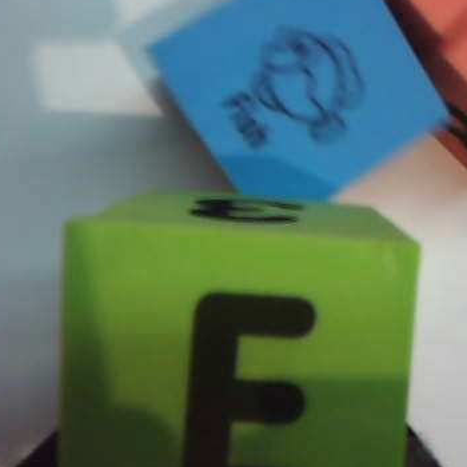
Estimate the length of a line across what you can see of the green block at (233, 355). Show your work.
Physical span ≈ 4.6 cm
Edges: (61, 352), (411, 359)
Apparent span = sqrt((411 - 61)^2 + (359 - 352)^2) = 350 px
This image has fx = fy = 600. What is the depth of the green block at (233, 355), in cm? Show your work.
Depth = focal length * physical span / apparent span = 600 * 4.6 / 350 = 7.9 cm
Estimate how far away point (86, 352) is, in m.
0.08
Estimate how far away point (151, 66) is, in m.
0.17
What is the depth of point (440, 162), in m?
0.19
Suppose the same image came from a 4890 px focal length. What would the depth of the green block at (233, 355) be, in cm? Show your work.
Depth = focal length * physical span / apparent span = 4890 * 4.6 / 350 = 64.3 cm
